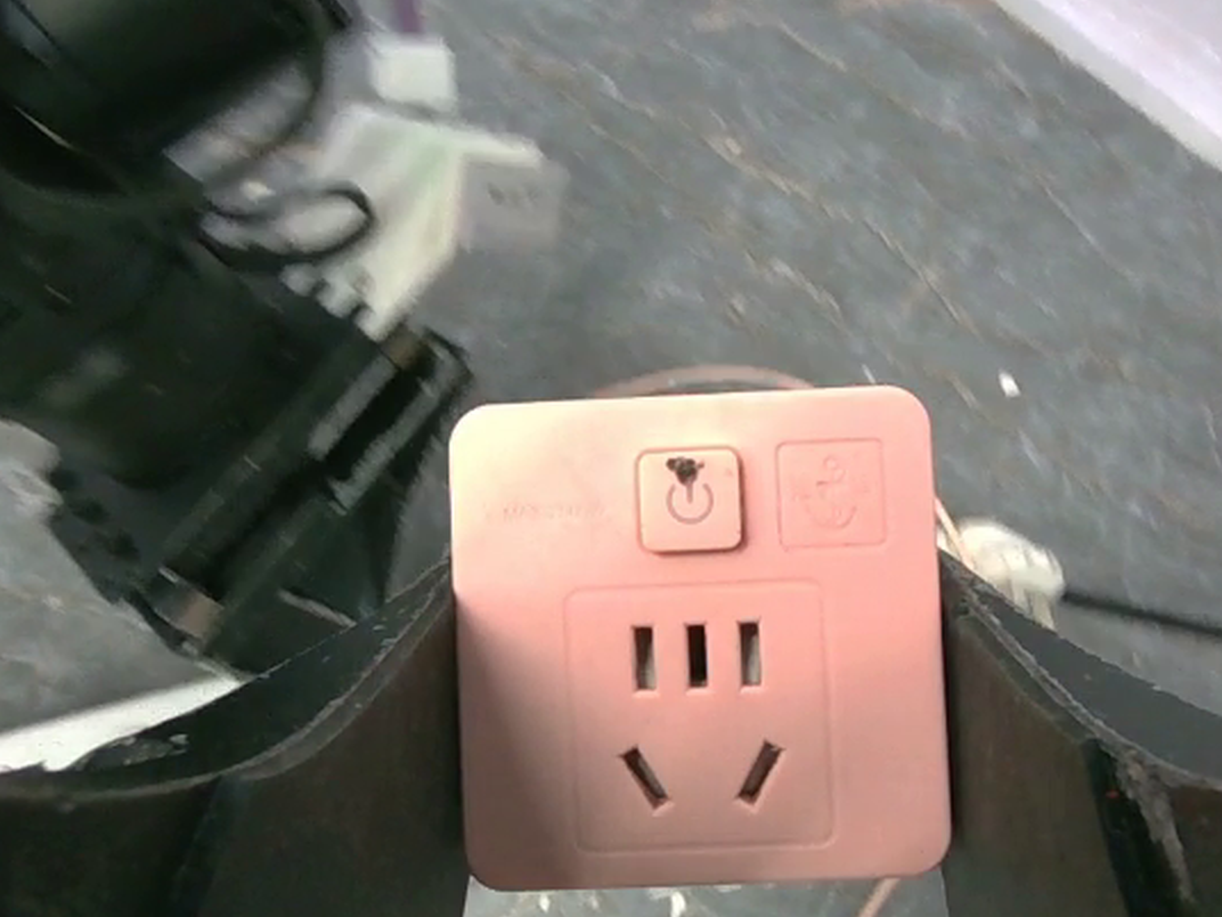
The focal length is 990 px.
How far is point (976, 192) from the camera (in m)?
0.422
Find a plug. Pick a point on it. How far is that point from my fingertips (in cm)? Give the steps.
Where the fingertips would meet: pixel (707, 566), depth: about 15.0 cm
Plug: pixel (698, 560), depth: about 11.7 cm
Forward = object depth - fingertip depth = 11.7 - 15.0 = -3.3 cm
Right of the fingertips: about -0.1 cm
Down from the fingertips: about -0.4 cm
Distance = sqrt(forward^2 + right^2 + down^2) = sqrt((-3.3)^2 + (-0.1)^2 + (-0.4)^2) = 3.3 cm
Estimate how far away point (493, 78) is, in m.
0.443
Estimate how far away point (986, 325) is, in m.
0.397
